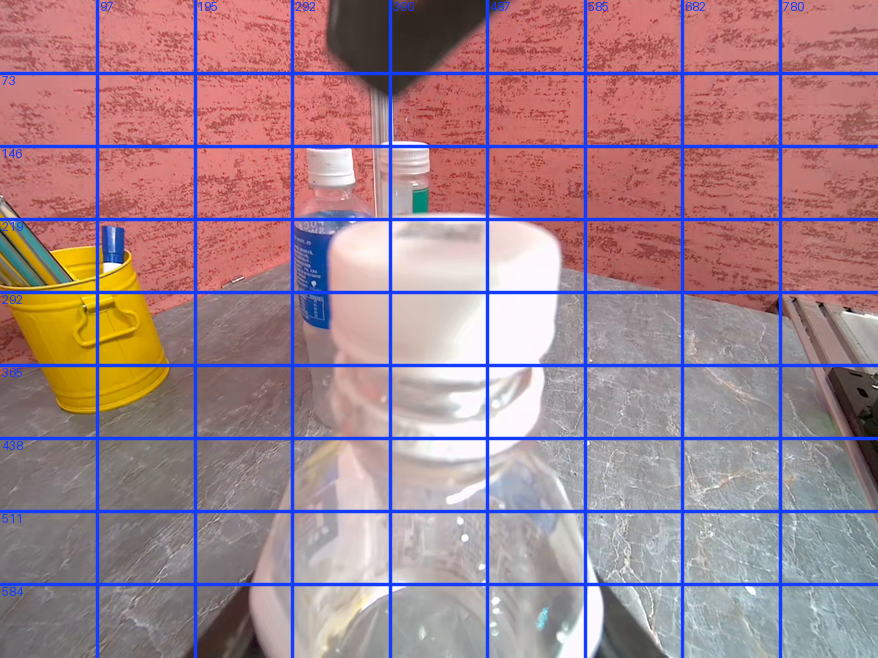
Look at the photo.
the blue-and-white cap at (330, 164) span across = 3 centimeters
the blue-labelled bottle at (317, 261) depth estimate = 26 centimeters
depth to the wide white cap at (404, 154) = 30 centimeters
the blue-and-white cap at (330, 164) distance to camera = 25 centimeters
